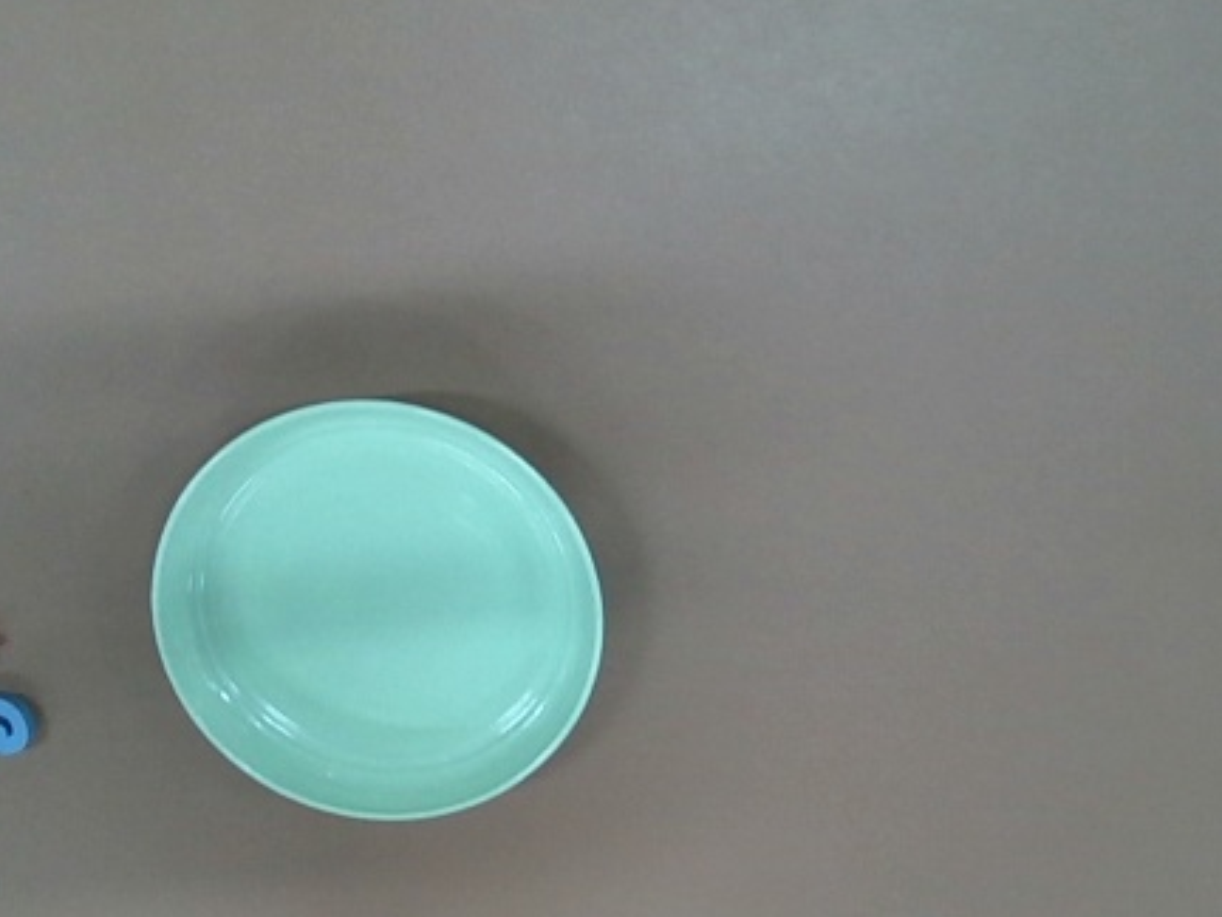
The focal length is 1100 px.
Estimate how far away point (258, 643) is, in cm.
50.9
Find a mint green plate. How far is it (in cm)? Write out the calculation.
Location: (380, 609)
Endpoints: (151, 609), (603, 609)
Apparent size = 603 - 151 = 452 px
Actual size ≈ 19.8 cm
Depth = focal length · actual size / apparent size = 1100 · 19.8 / 452 = 48.2 cm
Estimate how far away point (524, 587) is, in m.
0.49
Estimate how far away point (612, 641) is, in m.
0.51
